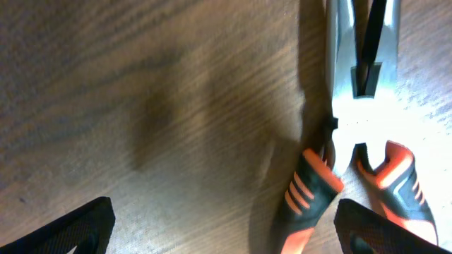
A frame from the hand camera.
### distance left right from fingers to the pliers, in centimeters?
5.0 centimetres right

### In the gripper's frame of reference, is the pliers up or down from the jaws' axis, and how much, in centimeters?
5.3 centimetres up

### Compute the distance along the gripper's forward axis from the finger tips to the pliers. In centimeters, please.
1.0 centimetres

